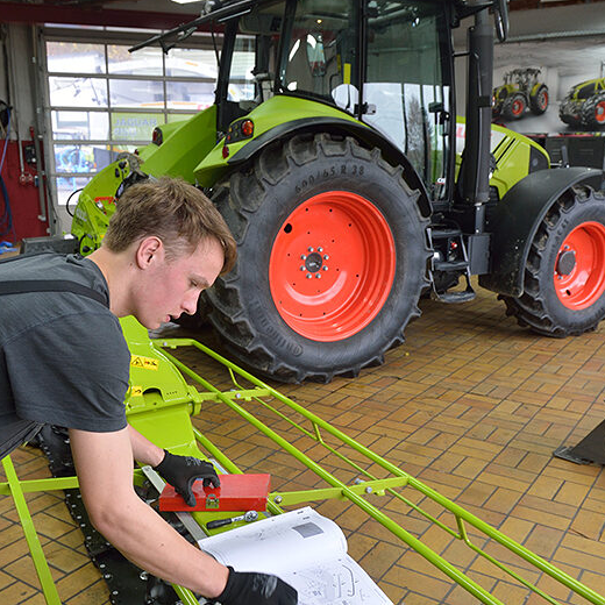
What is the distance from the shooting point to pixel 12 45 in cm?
998

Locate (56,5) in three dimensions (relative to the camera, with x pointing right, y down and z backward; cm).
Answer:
(-365, -441, -974)

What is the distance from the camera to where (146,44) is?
15.9 ft

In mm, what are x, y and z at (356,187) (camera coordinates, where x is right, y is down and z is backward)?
(322, -682, -3907)

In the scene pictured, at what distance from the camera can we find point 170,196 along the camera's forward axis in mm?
1473

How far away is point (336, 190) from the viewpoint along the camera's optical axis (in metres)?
3.88

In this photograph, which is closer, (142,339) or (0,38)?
(142,339)

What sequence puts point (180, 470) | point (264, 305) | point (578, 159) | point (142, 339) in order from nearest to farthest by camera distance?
point (180, 470)
point (142, 339)
point (264, 305)
point (578, 159)

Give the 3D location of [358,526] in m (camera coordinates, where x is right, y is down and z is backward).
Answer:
(0.22, 0.87, -2.55)

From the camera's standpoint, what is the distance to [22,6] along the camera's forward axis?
931 cm

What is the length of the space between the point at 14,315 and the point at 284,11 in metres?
3.33

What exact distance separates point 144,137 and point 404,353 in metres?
8.29

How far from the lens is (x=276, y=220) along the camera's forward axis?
3672 mm

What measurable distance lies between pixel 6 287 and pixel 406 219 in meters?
3.13

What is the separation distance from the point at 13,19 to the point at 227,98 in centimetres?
608

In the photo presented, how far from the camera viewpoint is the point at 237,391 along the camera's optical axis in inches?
112

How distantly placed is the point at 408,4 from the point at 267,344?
243 centimetres

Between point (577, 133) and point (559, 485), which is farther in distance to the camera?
point (577, 133)

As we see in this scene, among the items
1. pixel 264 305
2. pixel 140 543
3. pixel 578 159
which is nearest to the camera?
pixel 140 543

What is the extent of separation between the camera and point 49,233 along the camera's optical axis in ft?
35.0

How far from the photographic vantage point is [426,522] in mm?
2580

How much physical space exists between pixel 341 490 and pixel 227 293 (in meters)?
1.73

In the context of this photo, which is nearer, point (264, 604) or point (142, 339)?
point (264, 604)
